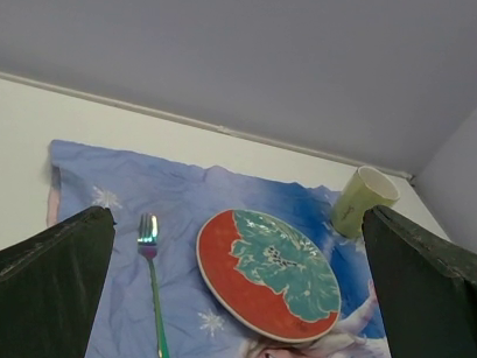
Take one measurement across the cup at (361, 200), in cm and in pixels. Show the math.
Actual span ≈ 12.7 cm
Edges: (334, 228), (386, 176)
Apparent span = √((386 - 334)² + (228 - 176)²) = 74 px
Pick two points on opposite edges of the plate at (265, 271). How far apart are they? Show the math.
Actual span ≈ 21.1 cm
Edges: (212, 218), (326, 331)
Apparent span = √((326 - 212)² + (331 - 218)²) = 161 px
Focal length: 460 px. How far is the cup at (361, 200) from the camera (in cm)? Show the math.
Depth = focal length × actual span / apparent span = 460 × 12.7 / 74 = 78.9 cm
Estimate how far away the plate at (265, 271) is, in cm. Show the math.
Depth = focal length × actual span / apparent span = 460 × 21.1 / 161 = 60.3 cm
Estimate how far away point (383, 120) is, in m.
1.013
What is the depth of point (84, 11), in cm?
68.9
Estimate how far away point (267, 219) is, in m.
0.695
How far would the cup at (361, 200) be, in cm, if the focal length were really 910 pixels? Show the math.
Depth = focal length × actual span / apparent span = 910 × 12.7 / 74 = 156.2 cm
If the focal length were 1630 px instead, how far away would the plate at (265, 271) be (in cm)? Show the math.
Depth = focal length × actual span / apparent span = 1630 × 21.1 / 161 = 213.6 cm
